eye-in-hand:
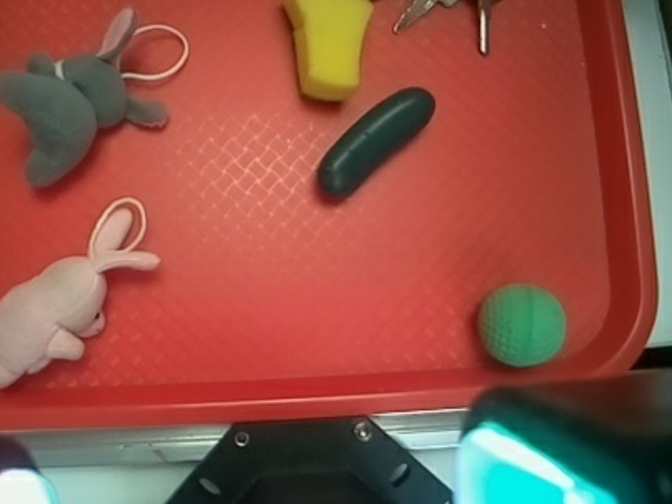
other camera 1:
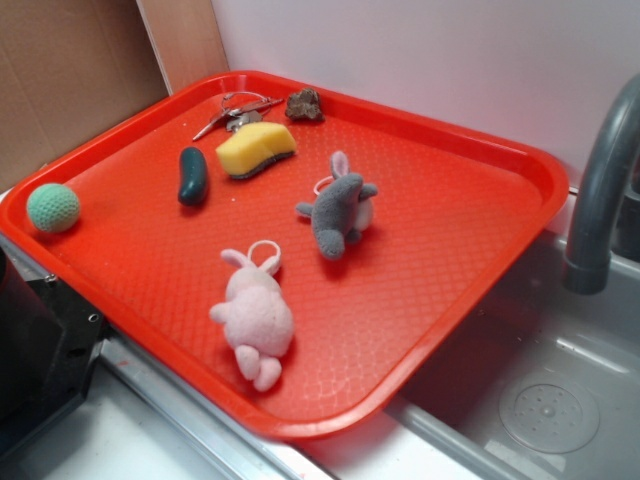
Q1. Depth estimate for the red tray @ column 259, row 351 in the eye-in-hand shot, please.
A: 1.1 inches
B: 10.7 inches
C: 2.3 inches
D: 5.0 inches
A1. B

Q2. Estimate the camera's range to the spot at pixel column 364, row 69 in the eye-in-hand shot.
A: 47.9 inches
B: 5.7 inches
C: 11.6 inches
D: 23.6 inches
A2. C

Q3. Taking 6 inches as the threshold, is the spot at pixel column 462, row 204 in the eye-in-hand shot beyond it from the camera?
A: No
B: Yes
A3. B

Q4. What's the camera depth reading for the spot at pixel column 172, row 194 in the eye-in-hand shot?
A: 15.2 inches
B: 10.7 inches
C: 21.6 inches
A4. B

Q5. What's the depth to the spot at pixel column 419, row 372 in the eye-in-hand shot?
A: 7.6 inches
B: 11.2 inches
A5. B

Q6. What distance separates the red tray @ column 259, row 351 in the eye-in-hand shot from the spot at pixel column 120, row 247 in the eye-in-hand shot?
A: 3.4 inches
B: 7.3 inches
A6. A

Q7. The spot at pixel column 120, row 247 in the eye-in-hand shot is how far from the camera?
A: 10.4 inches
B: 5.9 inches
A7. A

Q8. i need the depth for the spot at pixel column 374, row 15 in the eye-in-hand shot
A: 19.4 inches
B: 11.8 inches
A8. B

